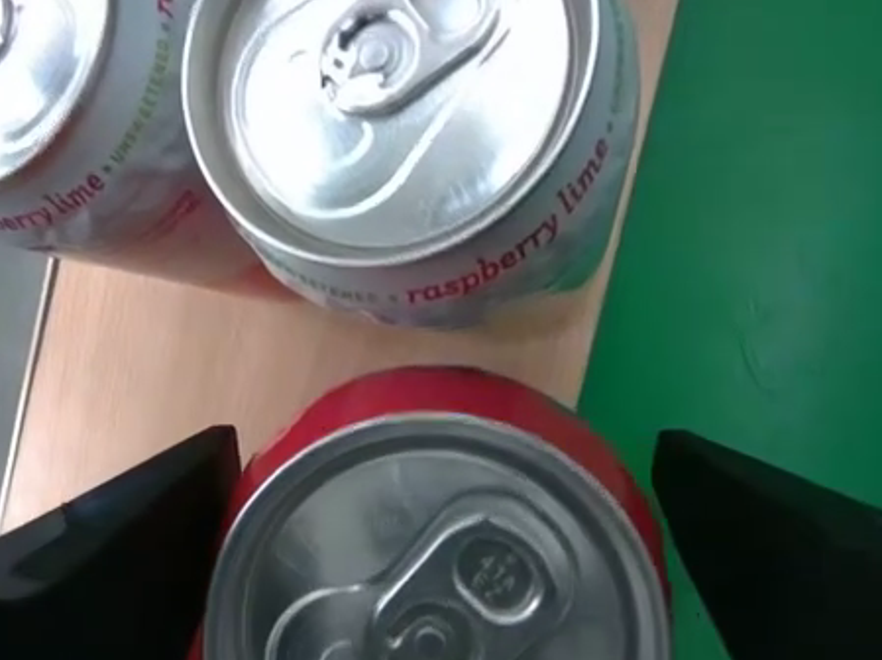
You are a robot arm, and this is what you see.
Operator: Holding the gripper still, which way must the green felt near <806, 338> be shifted, left or right as the camera sees it, to end up at the gripper?
Robot: left
Operator: After applying np.flipud to the image, which would appear higher, the green felt near <806, 338> or the red can near <444, 552>?
Robot: the red can
Operator: Which border of the image, left or right, is nearer to the green felt near <806, 338>?
Robot: right
Operator: Would the green felt near <806, 338> lead if the red can near <444, 552> and the green felt near <806, 338> got reeled in toward the camera together?
Robot: no
